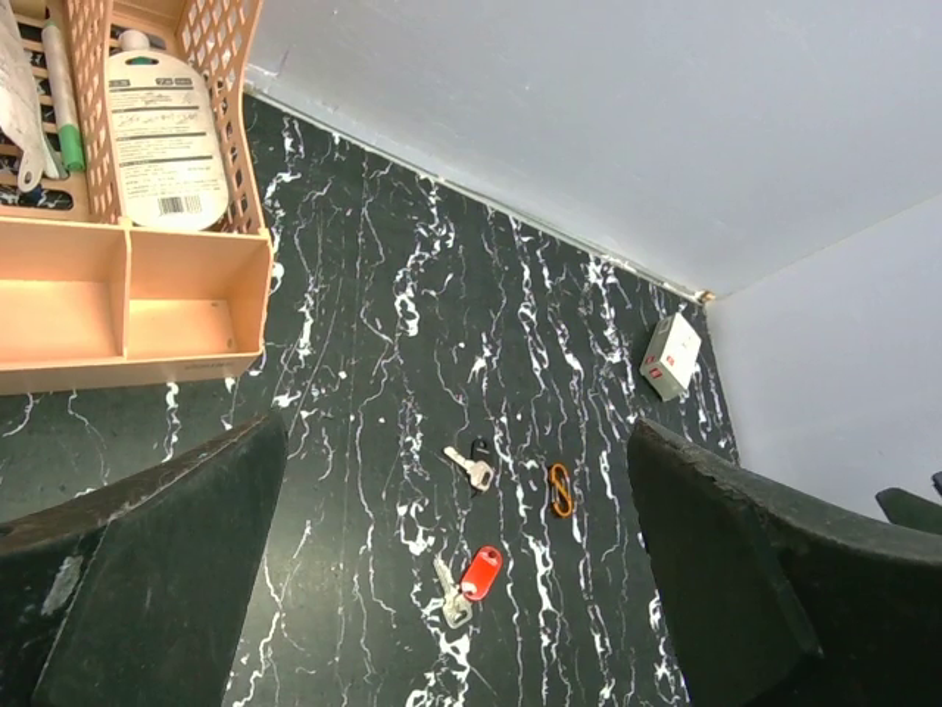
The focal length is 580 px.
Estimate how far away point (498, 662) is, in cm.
45.1
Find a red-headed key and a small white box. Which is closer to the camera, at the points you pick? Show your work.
Red-headed key: at (479, 573), depth ~ 46.8 cm
Small white box: at (673, 355), depth ~ 72.2 cm
Comparison: 46.8 < 72.2
Closer to the camera: red-headed key
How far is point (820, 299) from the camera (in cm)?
81.3
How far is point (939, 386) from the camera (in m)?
0.670
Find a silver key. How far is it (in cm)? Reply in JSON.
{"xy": [471, 467], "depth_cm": 50.6}
